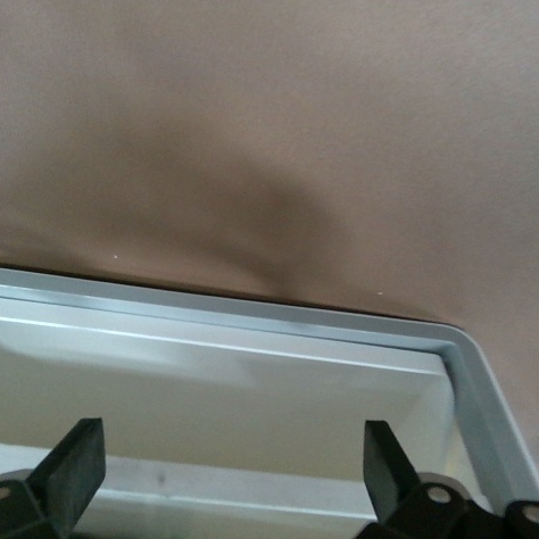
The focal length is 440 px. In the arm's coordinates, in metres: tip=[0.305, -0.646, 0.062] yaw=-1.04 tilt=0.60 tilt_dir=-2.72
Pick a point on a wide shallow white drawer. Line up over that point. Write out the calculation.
Wide shallow white drawer: at (180, 375)
Going straight down, the gripper lands at: (234, 444)
Error right in the image ≈ -0.033 m
Error up in the image ≈ -0.021 m (as if seen from straight overhead; perspective puts the point's pixel above the landing spot)
Image right, in the arm's axes = (cos(yaw), sin(yaw)) = (cos(-1.04), sin(-1.04)) = (0.506, -0.862)
Image up, in the arm's axes = (-sin(yaw), cos(yaw)) = (0.862, 0.506)
Move = error right · image right + error up · image up = -0.033 · (0.506, -0.862) + (-0.021) · (0.862, 0.506) = (-0.035, 0.018) m
Goal = tip + move = (0.305, -0.646) + (-0.035, 0.018) = (0.270, -0.628) m
Length of the move = √((-0.035)² + 0.018²) = 0.039 m
Lined up already (within 0.02 m)? 0.039 ≥ 0.02, so no
